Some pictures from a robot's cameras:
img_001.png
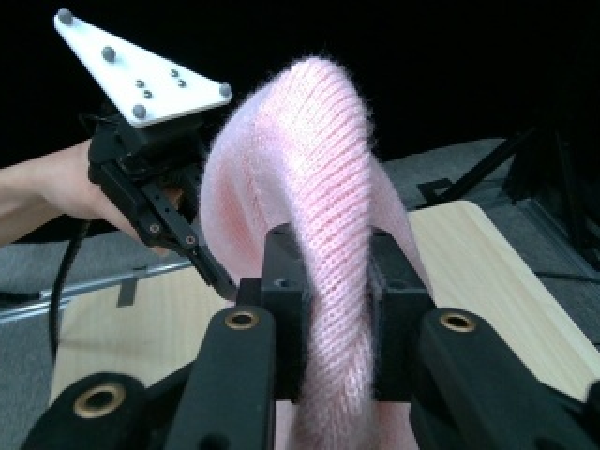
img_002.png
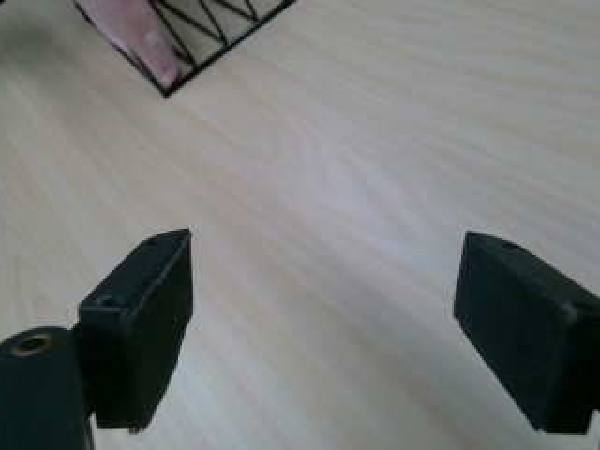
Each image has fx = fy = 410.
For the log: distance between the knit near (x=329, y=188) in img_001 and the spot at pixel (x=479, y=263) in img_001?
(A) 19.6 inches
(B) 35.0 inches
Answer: A
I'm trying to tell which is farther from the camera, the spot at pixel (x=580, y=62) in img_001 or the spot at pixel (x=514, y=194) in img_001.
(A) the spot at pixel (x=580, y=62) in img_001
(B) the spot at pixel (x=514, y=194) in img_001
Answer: B
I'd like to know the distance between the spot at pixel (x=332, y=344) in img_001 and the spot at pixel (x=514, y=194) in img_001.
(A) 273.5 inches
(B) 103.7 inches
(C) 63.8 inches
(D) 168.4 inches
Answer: C
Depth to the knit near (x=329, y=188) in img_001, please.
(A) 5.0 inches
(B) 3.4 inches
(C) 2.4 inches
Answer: B
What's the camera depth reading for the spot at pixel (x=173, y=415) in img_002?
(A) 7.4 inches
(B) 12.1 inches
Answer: A
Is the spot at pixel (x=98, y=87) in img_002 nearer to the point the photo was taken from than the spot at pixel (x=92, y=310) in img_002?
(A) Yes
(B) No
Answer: B
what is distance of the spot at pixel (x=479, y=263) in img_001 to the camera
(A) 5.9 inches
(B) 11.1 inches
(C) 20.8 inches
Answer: C
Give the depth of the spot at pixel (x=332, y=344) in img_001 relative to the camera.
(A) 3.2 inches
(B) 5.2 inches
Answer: A
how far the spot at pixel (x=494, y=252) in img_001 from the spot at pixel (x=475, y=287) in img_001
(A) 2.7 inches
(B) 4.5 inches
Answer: A
